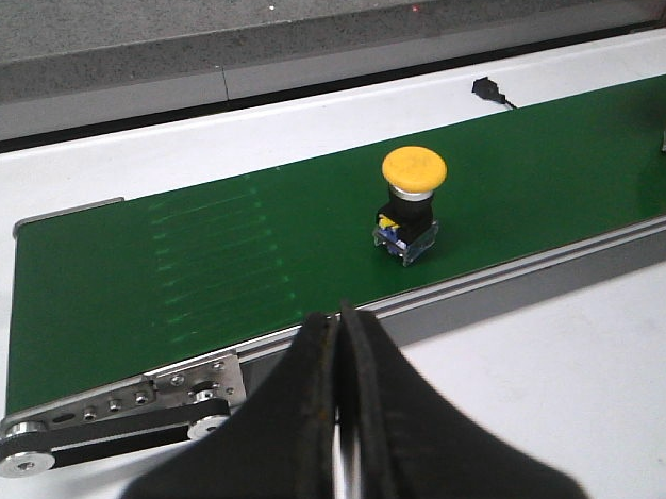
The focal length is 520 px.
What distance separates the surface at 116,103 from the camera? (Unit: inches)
About 21.2 inches

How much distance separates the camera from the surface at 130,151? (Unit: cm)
About 53.5 centimeters

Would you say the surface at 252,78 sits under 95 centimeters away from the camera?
Yes

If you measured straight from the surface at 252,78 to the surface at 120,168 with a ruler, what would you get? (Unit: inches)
About 6.6 inches

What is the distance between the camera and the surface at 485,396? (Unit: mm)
About 368 millimeters

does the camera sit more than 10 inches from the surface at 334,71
Yes

